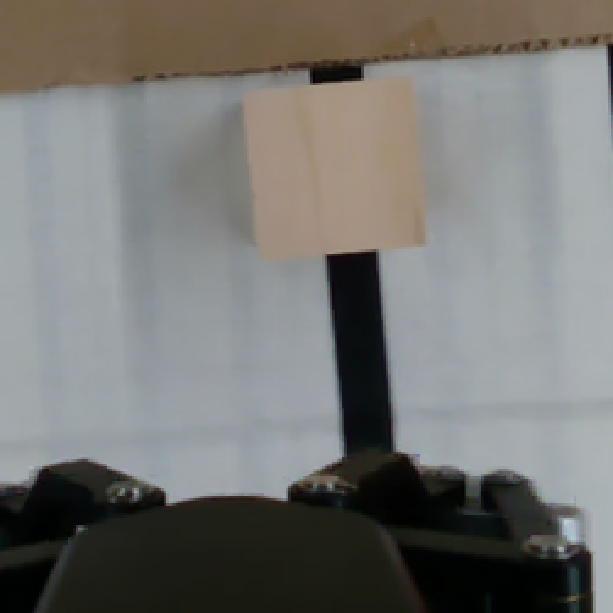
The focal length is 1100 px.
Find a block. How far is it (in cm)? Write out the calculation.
Location: (330, 133)
Edge pixels: (327, 84), (343, 251)
Size in pixels = sqrt((343 - 327)**2 + (251 - 84)**2) = 168 px
Real size ~ 6.0 cm
Depth = focal length * real size / size in pixels = 1100 * 6.0 / 168 = 39.3 cm
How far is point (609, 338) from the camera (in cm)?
44.3
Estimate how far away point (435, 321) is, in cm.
44.4
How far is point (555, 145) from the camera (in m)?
0.441
